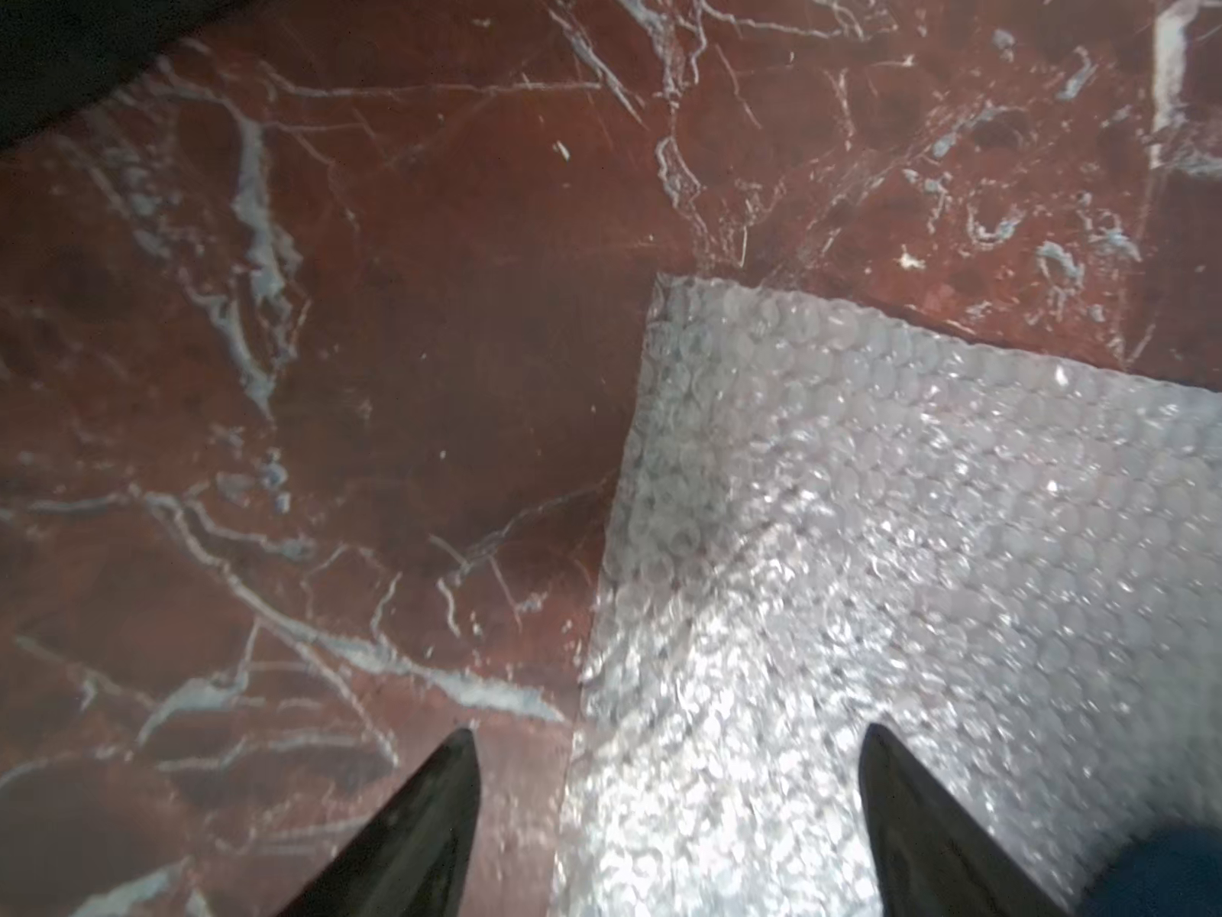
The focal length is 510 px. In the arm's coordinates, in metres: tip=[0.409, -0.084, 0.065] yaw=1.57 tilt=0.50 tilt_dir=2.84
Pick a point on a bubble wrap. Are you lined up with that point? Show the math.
Bubble wrap: at (1063, 565)
Spot straight below the gripper: (638, 653)
Gap right in the picture ≈ 0.131 m
Gap up in the picture ≈ 0.019 m
Picture right, in the arm's axes = (cos(yaw), sin(yaw)) = (cos(1.57), sin(1.57)) = (0.001, 1.000)
Picture up, in the arm's axes = (-sin(yaw), cos(yaw)) = (-1.000, 0.001)
Move = gap right · picture right + gap up · picture up = 0.131 · (0.001, 1.000) + 0.019 · (-1.000, 0.001) = (-0.019, 0.131) m
Target = tip + move = (0.409, -0.084) + (-0.019, 0.131) = (0.390, 0.047) m
Distance to move = √((-0.019)² + 0.131²) = 0.132 m
Lined up (within 0.02 m)? 0.132 ≥ 0.02, so no
